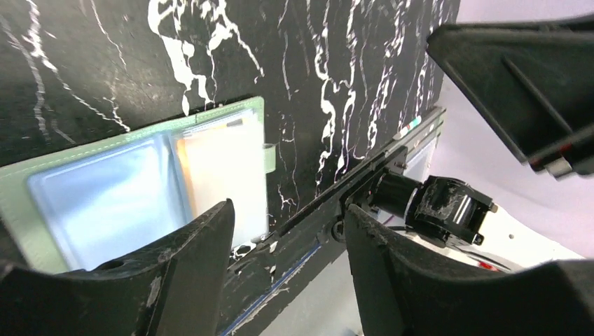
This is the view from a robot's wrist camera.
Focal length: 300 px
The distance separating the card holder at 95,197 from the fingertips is 10.2 centimeters.
